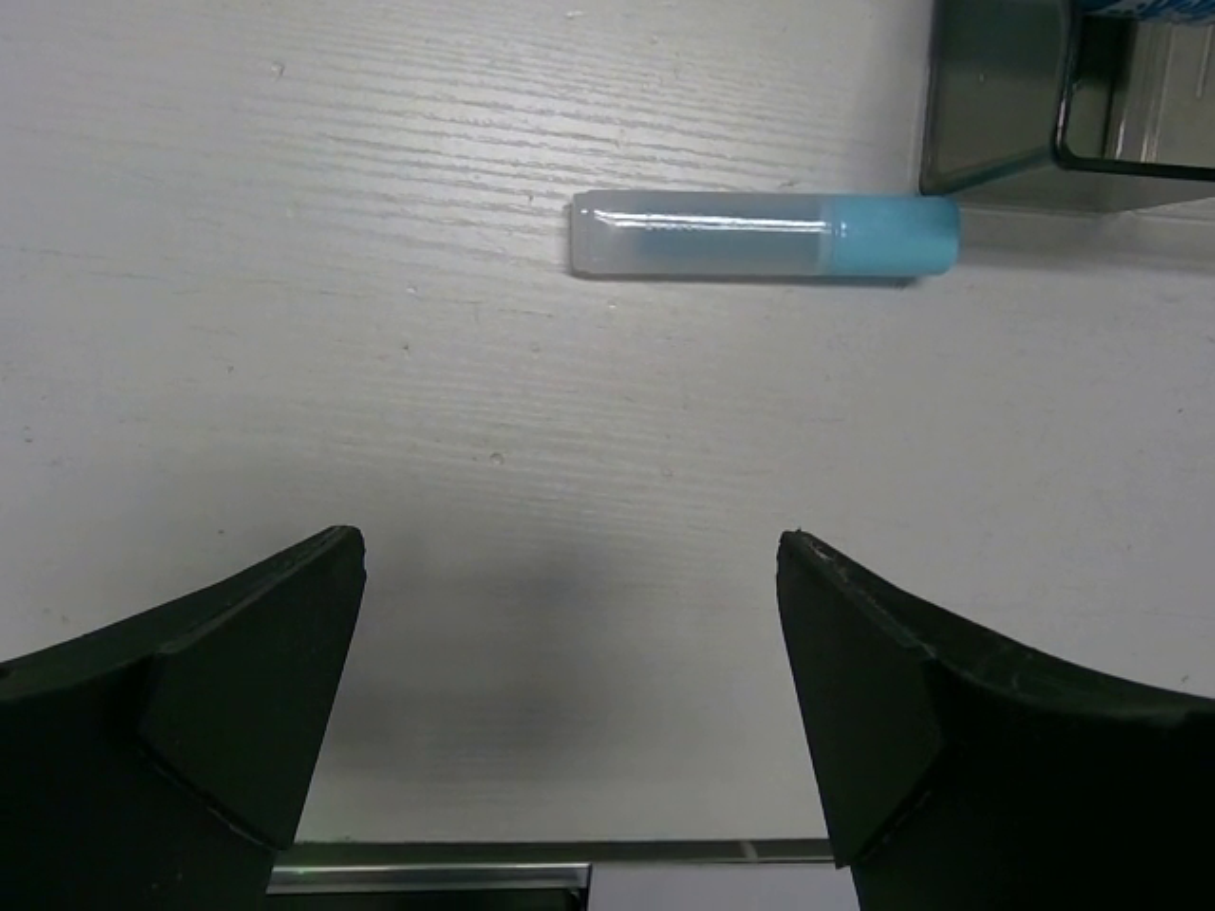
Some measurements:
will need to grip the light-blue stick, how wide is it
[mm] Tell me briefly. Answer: For the light-blue stick, the width is 24 millimeters.
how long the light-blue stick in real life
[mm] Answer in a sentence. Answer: In the real world, the longest dimension of the light-blue stick is about 117 millimeters.
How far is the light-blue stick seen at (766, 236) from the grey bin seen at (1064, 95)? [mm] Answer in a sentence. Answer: A string stretched from the light-blue stick to the grey bin would measure 77 millimeters.
